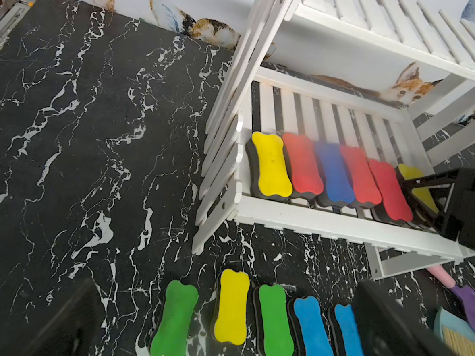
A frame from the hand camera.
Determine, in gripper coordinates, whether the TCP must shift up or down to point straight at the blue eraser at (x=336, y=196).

down

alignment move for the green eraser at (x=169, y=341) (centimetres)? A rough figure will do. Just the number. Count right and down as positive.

[-6, +22]

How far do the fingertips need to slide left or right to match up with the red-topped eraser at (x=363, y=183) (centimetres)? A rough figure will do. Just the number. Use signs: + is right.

+15

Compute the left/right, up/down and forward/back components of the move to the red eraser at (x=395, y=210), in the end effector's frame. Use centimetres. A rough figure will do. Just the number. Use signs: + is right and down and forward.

[+19, +11, +17]

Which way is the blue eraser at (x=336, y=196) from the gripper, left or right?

right

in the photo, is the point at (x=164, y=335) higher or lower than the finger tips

Lower.

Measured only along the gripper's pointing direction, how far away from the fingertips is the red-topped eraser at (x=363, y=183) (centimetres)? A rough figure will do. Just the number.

19

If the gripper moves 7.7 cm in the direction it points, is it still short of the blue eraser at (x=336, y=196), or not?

Yes.

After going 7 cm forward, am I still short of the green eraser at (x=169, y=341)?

Yes.

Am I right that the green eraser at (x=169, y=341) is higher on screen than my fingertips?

No.

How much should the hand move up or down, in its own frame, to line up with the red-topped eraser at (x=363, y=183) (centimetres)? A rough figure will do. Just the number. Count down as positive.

+9

